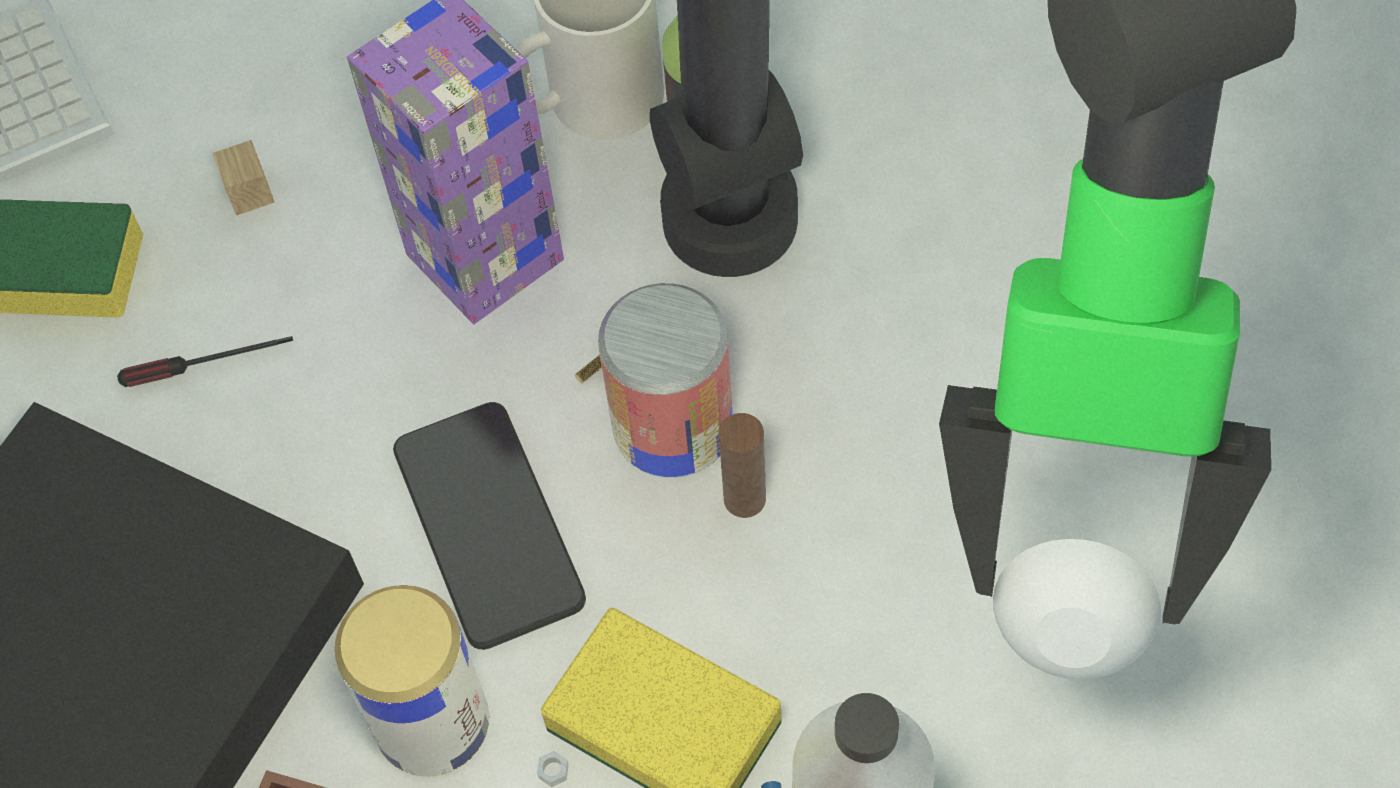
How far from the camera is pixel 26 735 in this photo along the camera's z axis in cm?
112.9

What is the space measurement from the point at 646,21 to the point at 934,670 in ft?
1.46

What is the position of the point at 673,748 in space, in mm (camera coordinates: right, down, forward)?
(-15, 195, 1127)

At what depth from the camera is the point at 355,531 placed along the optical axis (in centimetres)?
123.6

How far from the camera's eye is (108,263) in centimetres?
129.9

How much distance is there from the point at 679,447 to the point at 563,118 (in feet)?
0.93

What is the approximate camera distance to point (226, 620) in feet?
3.80

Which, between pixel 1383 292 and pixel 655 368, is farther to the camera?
pixel 1383 292

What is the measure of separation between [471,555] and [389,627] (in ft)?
0.49

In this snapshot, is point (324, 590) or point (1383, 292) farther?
point (1383, 292)

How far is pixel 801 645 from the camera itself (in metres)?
1.19

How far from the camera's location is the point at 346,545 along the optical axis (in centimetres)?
123.2

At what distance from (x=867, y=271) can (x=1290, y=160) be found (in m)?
0.29

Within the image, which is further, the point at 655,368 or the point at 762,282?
the point at 762,282

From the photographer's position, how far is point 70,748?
1124 millimetres

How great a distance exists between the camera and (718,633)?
3.914 feet

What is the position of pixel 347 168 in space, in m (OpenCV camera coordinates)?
(-0.235, -0.151, 1.371)
